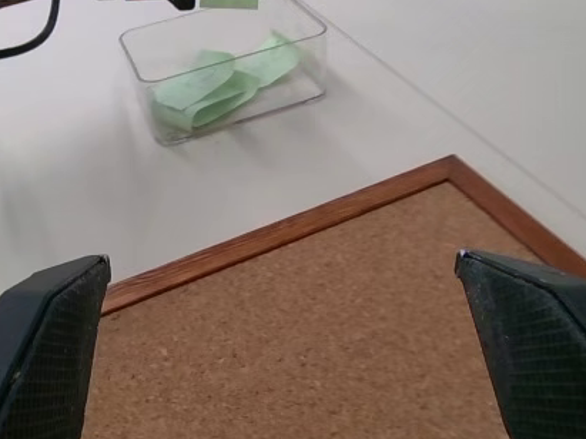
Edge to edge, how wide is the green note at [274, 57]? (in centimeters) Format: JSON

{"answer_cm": 3.6}

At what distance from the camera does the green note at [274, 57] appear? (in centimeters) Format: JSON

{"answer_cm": 41.9}

